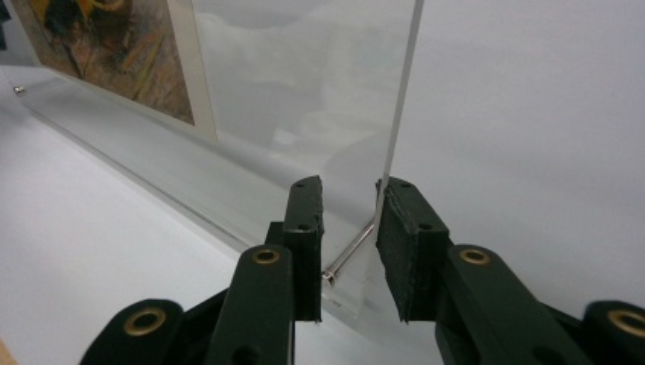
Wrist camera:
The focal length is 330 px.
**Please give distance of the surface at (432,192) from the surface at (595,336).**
117 millimetres

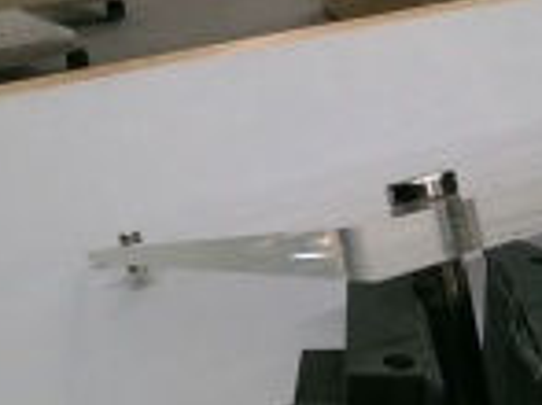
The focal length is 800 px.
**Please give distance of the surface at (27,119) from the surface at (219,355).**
201 millimetres

